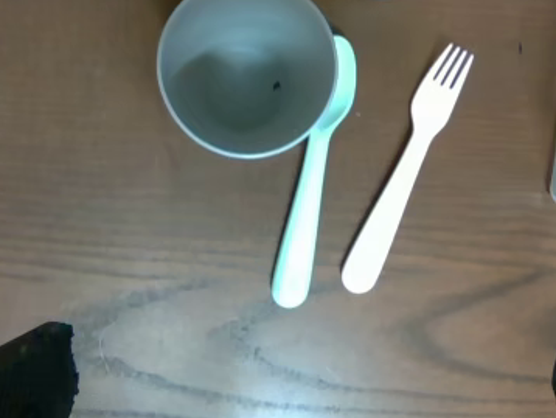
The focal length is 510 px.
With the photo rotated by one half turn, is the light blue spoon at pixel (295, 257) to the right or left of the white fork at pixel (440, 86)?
right

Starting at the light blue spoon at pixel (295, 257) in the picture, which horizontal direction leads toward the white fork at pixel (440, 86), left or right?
right

